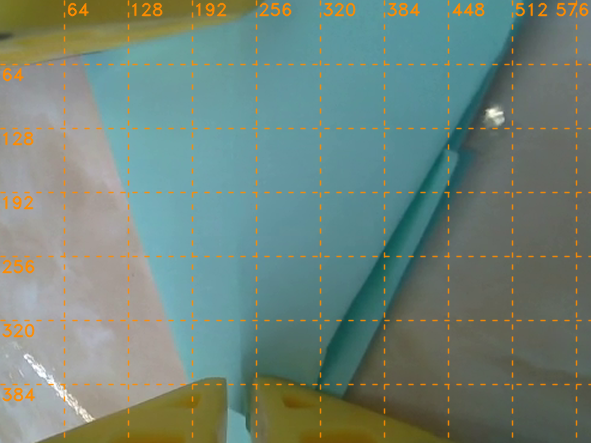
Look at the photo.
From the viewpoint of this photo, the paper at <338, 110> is 7 centimeters away.
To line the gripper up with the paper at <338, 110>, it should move 1 centimeter right and 6 centimeters up.
